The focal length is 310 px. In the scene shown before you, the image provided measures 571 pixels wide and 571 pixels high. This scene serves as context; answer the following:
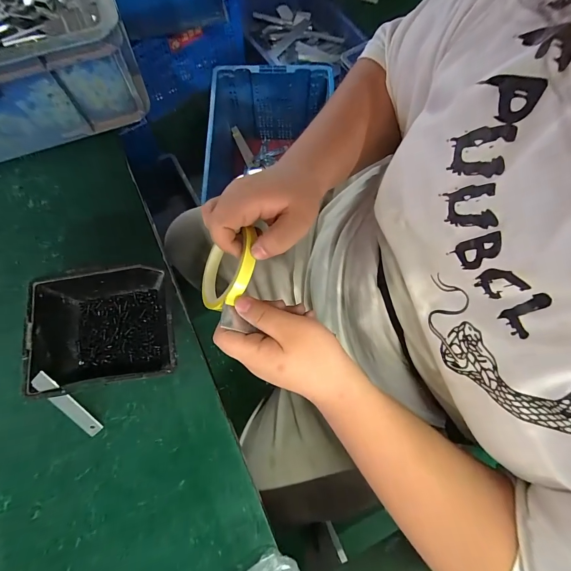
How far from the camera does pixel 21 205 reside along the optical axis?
0.413 meters

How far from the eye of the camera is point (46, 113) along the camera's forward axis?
0.392m

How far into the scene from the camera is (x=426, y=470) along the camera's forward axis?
0.251m

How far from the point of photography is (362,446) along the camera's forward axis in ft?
0.870

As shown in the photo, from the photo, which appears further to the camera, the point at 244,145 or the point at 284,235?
the point at 244,145

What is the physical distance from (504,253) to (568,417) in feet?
0.331

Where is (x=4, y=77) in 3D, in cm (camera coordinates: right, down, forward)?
(-30.3, -22.5, 33.7)

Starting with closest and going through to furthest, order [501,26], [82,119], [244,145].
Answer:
[501,26] → [82,119] → [244,145]

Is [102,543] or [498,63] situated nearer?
[498,63]

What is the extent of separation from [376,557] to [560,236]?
33.1cm

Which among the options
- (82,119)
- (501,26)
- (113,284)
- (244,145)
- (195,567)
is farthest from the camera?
(244,145)

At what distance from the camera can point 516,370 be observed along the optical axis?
197 millimetres

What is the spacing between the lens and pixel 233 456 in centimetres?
33.0

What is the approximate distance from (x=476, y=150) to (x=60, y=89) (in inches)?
17.71

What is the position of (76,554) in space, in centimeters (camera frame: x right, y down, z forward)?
(-20.0, 25.8, 30.0)

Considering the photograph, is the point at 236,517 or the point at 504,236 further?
the point at 236,517

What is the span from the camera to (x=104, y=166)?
0.414 m

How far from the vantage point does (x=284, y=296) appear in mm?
510

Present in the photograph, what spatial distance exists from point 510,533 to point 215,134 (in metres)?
1.343

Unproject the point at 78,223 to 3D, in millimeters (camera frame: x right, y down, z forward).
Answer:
(-269, -81, 408)

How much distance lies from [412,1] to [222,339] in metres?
2.693

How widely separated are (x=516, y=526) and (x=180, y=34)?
1566 millimetres

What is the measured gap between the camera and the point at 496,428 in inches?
9.03
